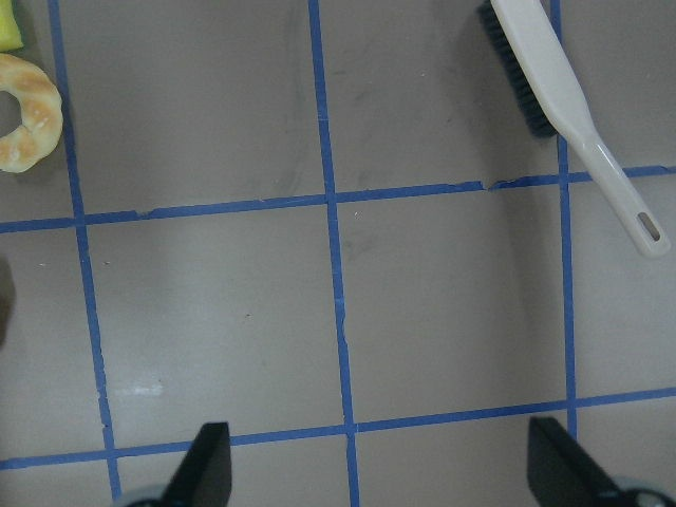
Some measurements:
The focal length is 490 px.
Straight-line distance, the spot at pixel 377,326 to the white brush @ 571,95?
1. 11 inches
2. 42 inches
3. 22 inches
1
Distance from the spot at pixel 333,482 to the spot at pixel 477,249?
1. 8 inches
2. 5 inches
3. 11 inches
3
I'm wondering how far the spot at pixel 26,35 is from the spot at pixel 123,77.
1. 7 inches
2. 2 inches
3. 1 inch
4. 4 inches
4
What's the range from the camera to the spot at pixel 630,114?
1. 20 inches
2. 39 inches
1
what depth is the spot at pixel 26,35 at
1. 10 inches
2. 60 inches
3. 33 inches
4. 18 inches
4
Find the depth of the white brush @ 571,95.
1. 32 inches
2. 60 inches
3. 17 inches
3
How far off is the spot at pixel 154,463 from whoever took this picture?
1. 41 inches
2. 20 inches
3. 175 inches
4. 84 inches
2
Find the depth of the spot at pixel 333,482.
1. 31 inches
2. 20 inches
2
